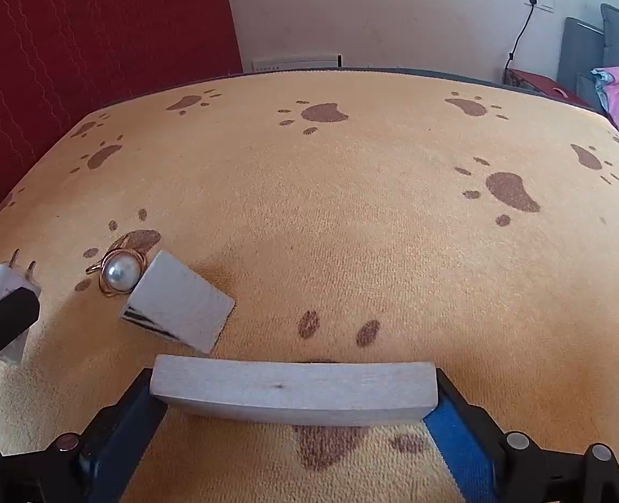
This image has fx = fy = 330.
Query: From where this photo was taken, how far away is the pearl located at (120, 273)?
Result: around 14.9 cm
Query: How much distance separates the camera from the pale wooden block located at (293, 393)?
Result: around 9.4 cm
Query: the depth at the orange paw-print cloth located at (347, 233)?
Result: around 17.5 cm
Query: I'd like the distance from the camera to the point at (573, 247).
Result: around 15.8 cm
